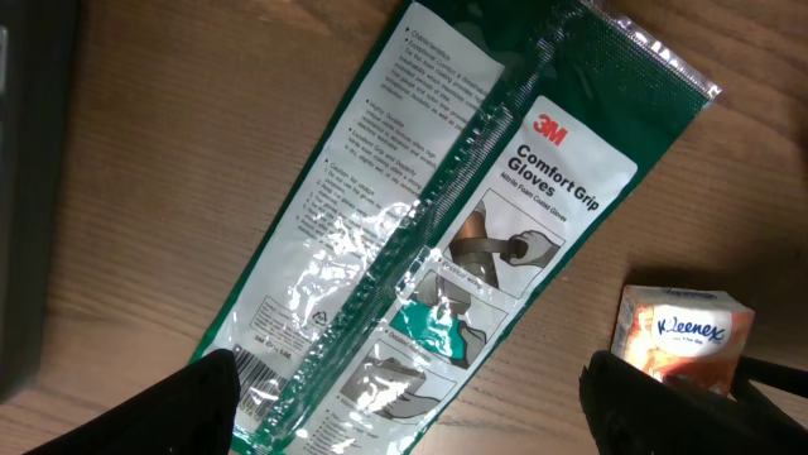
Suppose someone rolled the barcode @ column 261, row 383 directly at the package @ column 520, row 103. Would it head toward the left or right of the photo?
[a] right [b] left
a
In a mirror-image copy of the picture, is the barcode farther left than the package?
[a] no [b] yes
a
